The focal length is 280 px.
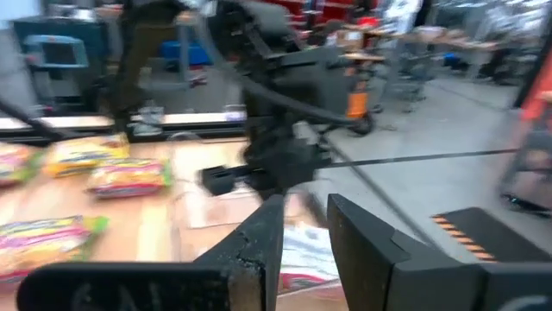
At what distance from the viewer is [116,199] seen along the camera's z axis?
0.513 m

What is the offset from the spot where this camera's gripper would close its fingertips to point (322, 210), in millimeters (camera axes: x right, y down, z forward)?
(73, 78, 403)

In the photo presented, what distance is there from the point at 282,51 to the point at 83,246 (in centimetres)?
37.7

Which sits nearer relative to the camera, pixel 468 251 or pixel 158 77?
pixel 468 251

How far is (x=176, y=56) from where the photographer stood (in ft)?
10.479

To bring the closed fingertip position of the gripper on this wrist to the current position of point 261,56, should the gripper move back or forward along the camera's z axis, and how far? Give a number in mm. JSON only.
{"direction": "forward", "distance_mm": 179}

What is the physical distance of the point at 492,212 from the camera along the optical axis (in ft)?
6.648

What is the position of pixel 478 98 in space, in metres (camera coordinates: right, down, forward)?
(3.556, -1.037, 4.856)

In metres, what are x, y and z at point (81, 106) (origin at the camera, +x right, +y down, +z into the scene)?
(-1.711, -0.446, 2.408)

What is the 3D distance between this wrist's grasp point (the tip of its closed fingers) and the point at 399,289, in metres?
0.057

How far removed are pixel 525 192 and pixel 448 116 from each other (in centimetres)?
194.5

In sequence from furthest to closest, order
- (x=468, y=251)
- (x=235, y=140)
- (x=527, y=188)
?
(x=527, y=188) > (x=468, y=251) > (x=235, y=140)

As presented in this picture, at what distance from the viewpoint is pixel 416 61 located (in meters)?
3.785

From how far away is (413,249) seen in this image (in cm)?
6.3

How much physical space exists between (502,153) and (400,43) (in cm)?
168.8

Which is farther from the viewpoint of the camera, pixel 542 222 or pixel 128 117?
pixel 542 222

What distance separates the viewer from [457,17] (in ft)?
14.308

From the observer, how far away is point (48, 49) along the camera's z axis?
2015 mm

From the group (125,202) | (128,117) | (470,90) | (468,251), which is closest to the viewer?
(125,202)

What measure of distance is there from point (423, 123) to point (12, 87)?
4.691 m

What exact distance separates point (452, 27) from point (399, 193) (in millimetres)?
3813

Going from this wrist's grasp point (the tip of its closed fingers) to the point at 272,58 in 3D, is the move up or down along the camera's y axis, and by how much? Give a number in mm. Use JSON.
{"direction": "up", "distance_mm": 122}

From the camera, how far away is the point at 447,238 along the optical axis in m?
1.736

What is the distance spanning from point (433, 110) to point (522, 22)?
6.872 feet

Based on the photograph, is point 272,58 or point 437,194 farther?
point 437,194

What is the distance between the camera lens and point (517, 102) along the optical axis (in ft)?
13.760

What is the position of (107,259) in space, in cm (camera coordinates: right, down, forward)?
(-24.6, 14.8, 40.0)
